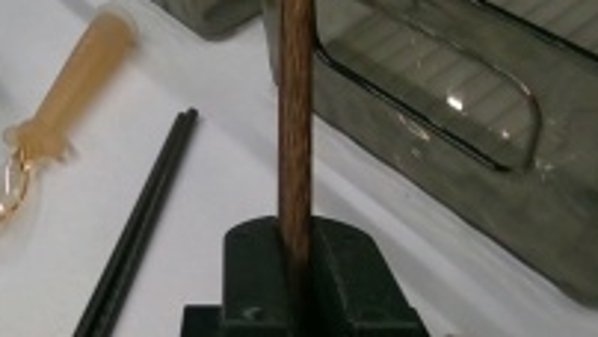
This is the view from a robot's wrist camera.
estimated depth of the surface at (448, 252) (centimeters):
20.2
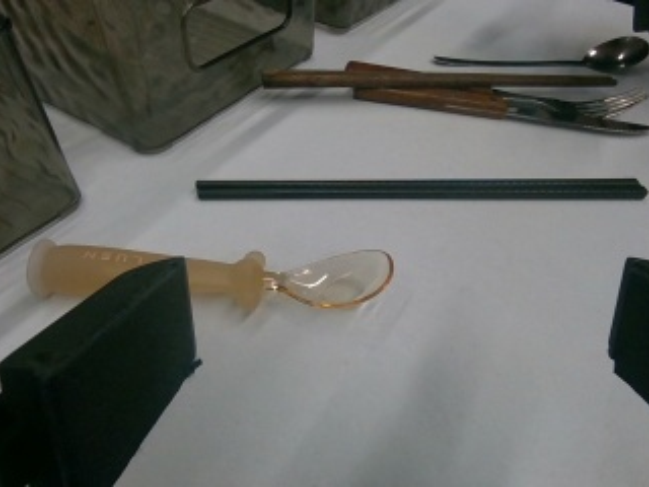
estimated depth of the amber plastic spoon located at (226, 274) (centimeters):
16.8
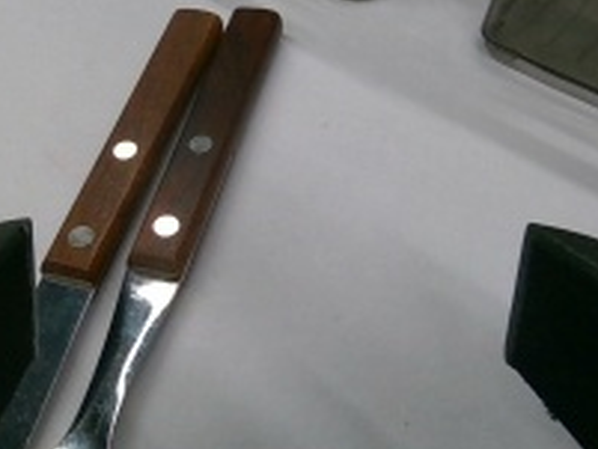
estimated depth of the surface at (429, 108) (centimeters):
18.7
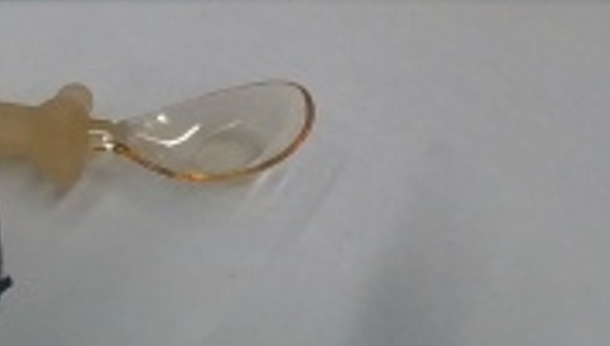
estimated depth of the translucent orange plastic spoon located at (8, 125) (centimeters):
15.6
